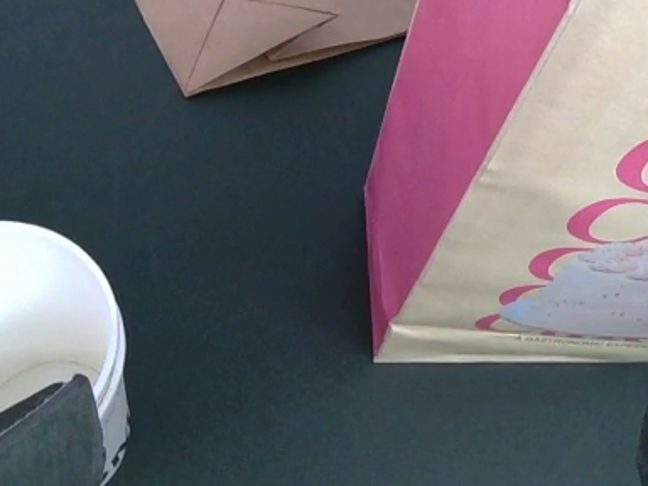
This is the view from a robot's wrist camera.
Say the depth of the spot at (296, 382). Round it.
0.35 m.
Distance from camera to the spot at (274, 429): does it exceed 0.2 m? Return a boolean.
True
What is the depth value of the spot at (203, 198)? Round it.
0.40 m.
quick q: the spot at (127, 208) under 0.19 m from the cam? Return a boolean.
False
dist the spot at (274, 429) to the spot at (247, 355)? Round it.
0.04 m.
